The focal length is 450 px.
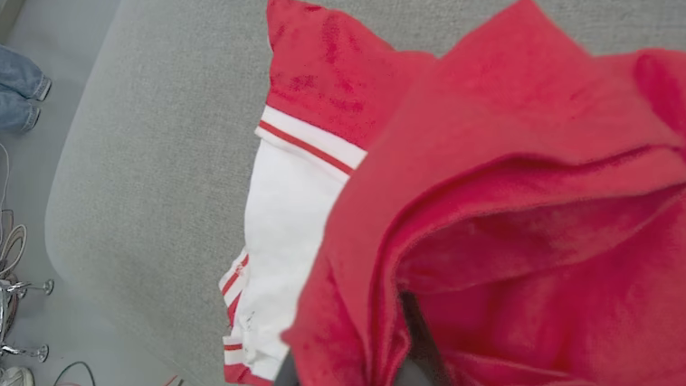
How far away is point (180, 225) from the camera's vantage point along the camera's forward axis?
0.30 metres

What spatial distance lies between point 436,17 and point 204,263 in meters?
0.19

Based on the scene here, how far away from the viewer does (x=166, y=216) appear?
31.7cm

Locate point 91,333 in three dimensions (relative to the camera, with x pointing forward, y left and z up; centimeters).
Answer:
(111.7, 64.9, -36.2)

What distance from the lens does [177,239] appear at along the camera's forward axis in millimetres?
301

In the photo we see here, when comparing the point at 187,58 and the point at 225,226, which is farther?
the point at 187,58

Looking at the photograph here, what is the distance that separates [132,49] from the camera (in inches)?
17.28

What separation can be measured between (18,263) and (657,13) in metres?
1.84

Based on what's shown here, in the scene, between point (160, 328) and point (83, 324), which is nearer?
point (160, 328)

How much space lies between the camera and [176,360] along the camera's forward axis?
10.78 inches

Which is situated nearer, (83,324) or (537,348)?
(537,348)

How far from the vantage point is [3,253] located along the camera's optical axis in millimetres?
1602

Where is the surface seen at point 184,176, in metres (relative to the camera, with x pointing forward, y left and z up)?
(0.314, 0.112, 0.011)

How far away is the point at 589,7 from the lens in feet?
0.56

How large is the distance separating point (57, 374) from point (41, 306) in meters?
0.28

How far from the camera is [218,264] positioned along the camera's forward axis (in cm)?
26.6

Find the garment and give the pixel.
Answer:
[538,266]
